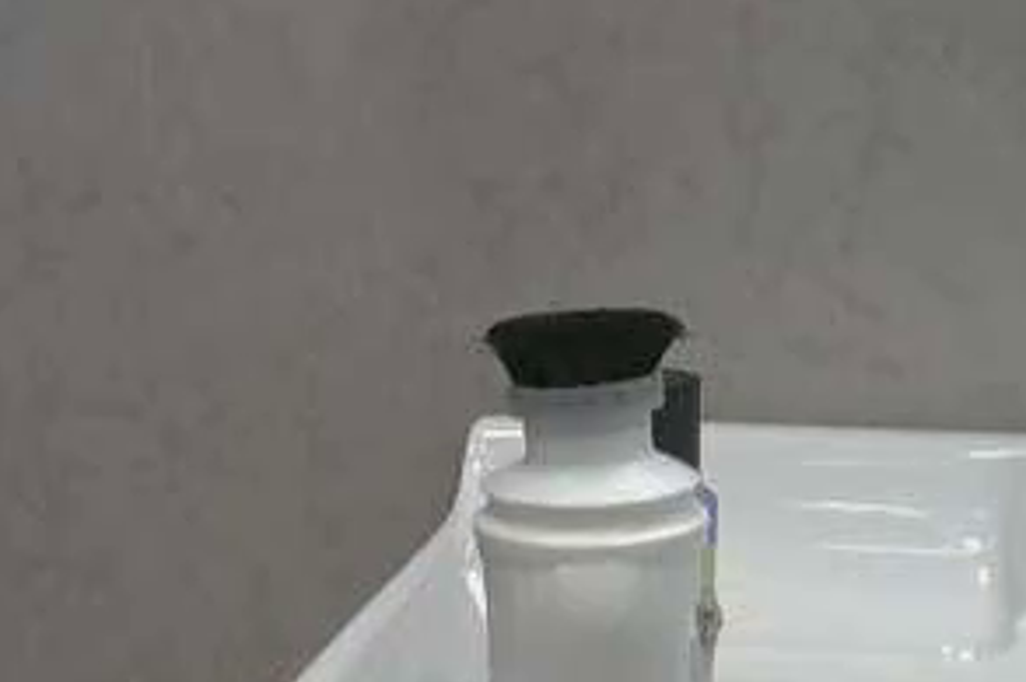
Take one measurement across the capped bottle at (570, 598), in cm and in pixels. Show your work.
Actual size ≈ 4.0 cm
Opposite edges: (481, 598), (716, 598)
Size in pixels = 716 - 481 = 235 px
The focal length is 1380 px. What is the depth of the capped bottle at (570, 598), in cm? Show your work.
Depth = focal length * actual size / size in pixels = 1380 * 4.0 / 235 = 23.5 cm
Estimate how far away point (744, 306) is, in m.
0.564
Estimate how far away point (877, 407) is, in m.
0.567
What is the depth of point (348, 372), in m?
0.588
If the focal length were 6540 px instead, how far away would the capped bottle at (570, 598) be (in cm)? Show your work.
Depth = focal length * actual size / size in pixels = 6540 * 4.0 / 235 = 111.3 cm
